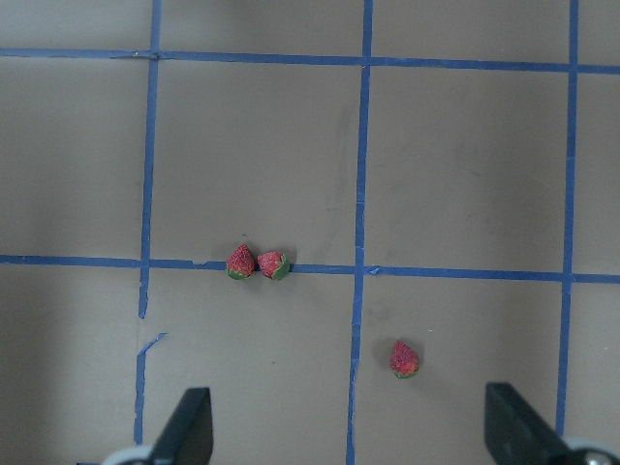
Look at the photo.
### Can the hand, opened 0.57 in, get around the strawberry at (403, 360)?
No.

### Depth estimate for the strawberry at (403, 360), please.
19.0 in.

